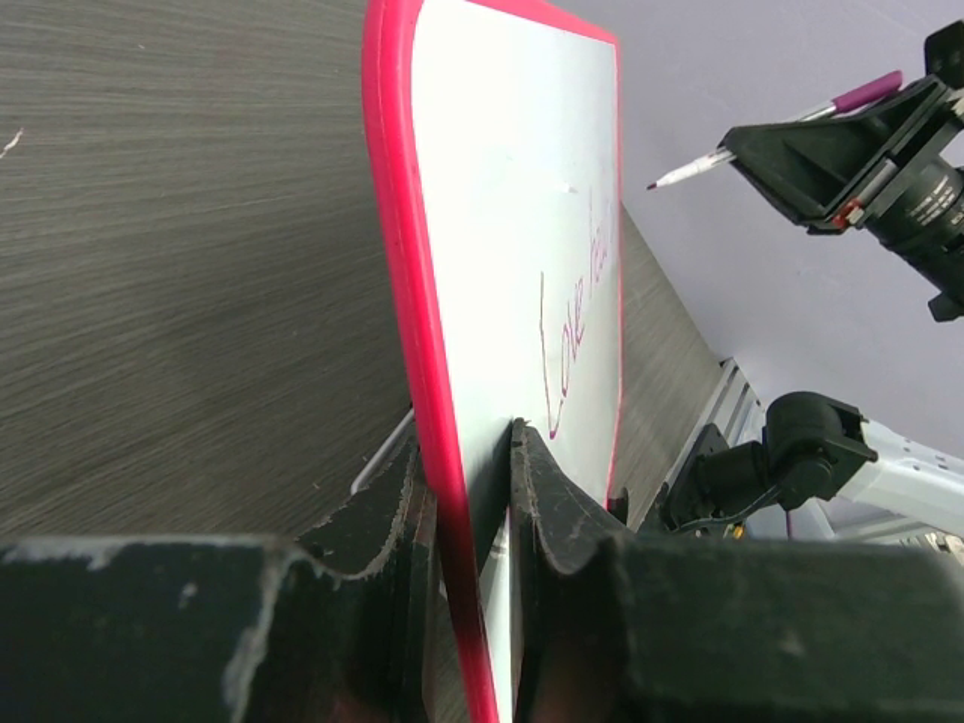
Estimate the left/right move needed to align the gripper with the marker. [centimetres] right by 26.5 centimeters
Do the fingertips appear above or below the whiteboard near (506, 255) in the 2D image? below
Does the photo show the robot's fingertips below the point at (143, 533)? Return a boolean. false
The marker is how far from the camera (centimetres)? 37.3 centimeters
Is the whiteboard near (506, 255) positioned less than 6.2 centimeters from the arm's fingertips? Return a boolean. true
